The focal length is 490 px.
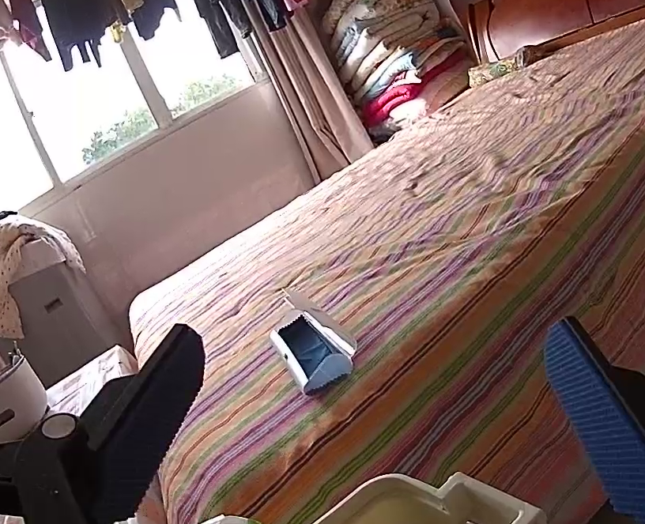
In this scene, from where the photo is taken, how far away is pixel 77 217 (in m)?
2.562

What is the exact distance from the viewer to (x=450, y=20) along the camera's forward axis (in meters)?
2.490

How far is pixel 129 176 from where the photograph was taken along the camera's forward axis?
8.792 ft

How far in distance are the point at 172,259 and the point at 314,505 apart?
259.7 cm

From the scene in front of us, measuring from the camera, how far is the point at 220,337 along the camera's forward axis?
74.9cm

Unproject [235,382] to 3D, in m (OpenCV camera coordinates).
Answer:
(-0.102, 0.142, 0.554)

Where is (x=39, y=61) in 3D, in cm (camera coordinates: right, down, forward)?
(-172.7, -111.1, 236.8)

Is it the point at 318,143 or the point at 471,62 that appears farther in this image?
the point at 318,143

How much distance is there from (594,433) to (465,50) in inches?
109.32

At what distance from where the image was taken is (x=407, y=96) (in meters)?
2.483

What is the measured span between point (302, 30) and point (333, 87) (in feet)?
1.390

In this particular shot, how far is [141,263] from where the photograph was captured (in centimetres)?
272.2

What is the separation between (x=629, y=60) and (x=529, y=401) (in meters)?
0.979

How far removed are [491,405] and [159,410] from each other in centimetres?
40.2

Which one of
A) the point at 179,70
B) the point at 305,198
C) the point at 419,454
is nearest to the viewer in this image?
the point at 419,454

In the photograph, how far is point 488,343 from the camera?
43.8cm

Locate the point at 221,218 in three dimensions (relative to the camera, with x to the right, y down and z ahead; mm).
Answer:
(-614, -253, 2909)

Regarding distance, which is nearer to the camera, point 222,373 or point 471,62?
point 222,373

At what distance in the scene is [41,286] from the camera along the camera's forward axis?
6.545ft

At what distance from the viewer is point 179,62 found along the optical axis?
2798 millimetres

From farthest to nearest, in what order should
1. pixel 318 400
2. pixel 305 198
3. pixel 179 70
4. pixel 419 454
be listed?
pixel 179 70
pixel 305 198
pixel 318 400
pixel 419 454

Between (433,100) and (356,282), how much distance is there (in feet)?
6.734

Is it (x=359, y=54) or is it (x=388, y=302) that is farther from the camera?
(x=359, y=54)
